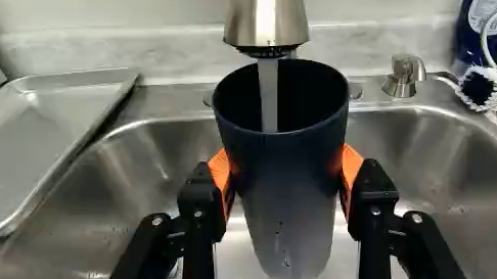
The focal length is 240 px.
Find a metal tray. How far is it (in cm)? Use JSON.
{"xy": [10, 143], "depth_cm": 34.1}
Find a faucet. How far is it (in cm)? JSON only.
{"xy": [408, 66], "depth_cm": 37.0}
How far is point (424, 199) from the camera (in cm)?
40.2
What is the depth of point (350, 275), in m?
0.337
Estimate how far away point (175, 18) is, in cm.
42.5
